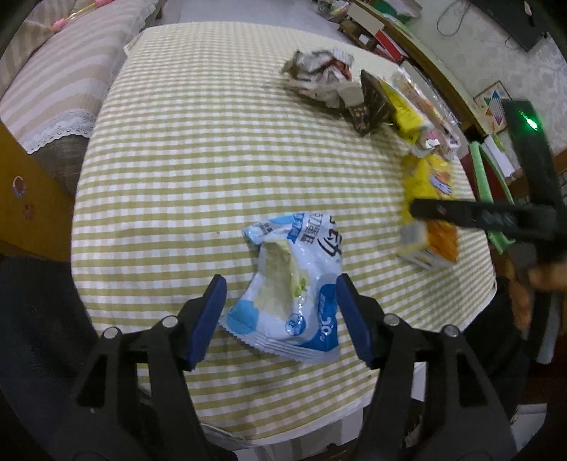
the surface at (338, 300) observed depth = 0.111 m
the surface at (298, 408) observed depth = 0.120 m
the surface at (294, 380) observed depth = 0.128 m
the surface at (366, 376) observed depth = 0.142 m
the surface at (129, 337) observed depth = 0.062 m
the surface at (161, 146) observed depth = 0.153 m
